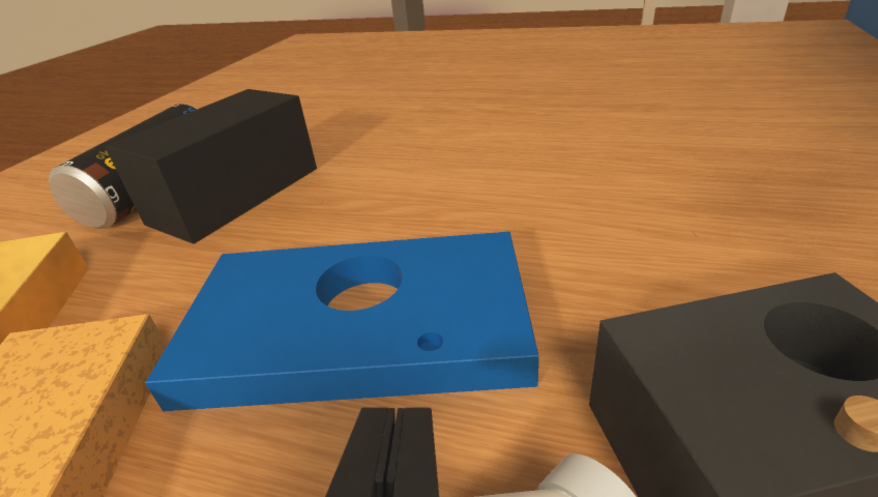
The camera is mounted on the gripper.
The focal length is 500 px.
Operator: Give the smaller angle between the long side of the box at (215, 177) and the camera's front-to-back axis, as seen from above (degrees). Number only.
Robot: 35
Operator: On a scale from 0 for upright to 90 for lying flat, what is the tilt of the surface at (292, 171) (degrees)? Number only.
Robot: 0
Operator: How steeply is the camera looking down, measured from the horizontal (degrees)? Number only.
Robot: 35
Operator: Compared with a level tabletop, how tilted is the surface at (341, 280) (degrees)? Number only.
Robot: 90
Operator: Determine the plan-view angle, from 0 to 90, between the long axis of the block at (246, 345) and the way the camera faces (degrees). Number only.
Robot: 87
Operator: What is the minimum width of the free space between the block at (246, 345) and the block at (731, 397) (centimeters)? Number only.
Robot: 2
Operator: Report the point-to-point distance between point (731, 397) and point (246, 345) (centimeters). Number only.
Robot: 20
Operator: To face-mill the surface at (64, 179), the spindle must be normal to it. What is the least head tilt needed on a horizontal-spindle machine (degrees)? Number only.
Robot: 1
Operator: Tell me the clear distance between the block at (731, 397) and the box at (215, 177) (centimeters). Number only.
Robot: 28
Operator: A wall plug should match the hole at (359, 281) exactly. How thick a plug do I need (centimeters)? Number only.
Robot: 5
